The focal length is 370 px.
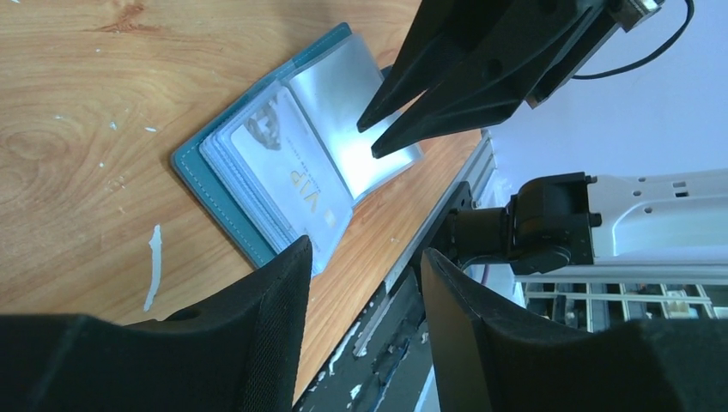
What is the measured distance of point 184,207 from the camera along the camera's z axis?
161 mm

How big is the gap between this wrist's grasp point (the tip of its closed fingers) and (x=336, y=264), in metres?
0.105

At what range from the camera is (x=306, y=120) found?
0.693ft

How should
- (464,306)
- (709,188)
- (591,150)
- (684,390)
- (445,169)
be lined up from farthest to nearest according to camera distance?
1. (591,150)
2. (445,169)
3. (709,188)
4. (464,306)
5. (684,390)

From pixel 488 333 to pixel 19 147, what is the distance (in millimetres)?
147

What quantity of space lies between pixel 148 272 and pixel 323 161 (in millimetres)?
110

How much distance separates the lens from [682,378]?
0.031m

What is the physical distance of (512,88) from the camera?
18.3cm

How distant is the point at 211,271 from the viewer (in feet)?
0.557

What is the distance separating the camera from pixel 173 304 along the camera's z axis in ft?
0.504

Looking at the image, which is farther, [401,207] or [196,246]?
[401,207]

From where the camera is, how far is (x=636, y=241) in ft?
1.040

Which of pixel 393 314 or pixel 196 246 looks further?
pixel 393 314

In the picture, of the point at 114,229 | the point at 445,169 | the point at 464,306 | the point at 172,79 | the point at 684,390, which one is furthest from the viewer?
the point at 445,169

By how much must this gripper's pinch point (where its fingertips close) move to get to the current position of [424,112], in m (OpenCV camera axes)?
(0.027, -0.065, 0.029)

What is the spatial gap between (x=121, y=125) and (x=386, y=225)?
0.211m

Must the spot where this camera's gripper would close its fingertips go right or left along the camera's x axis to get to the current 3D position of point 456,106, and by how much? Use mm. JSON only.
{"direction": "right", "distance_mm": 44}

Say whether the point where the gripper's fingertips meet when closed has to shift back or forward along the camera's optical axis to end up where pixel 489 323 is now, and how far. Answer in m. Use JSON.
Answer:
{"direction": "back", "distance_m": 0.076}

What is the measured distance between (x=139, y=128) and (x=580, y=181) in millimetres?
357

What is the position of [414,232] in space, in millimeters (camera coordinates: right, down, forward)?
(42, 22, 360)

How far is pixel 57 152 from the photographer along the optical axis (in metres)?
0.124

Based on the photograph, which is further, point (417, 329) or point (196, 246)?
point (417, 329)

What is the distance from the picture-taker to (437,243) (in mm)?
387

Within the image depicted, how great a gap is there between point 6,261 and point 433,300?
0.431 feet

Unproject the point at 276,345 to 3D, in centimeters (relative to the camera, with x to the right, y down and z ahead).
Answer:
(-2.3, 3.3, 8.9)

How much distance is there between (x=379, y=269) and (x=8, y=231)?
0.224 m

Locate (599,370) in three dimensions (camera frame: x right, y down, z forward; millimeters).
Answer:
(25, 17, 40)
